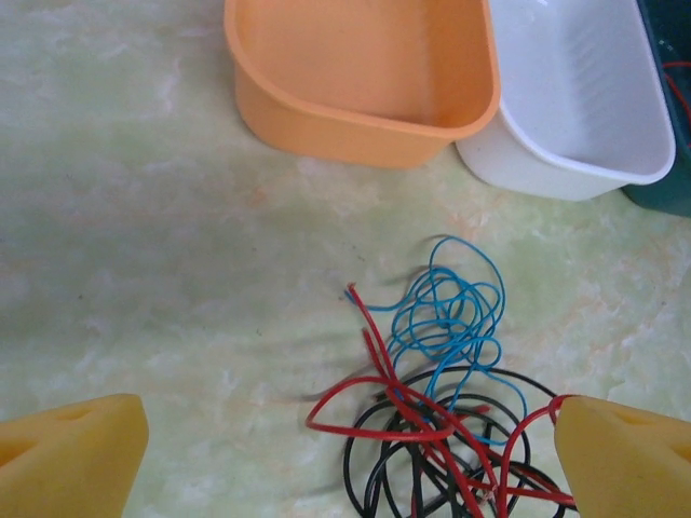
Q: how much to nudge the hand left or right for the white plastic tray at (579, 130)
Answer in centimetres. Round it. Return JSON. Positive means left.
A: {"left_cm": -20}
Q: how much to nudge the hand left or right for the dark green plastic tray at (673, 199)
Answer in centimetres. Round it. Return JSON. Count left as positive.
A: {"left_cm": -27}
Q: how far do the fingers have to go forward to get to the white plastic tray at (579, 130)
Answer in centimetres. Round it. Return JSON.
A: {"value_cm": 32}
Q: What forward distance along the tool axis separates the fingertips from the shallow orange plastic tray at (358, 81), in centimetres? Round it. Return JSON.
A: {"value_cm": 26}
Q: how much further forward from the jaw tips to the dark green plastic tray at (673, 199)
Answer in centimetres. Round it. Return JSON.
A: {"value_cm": 27}
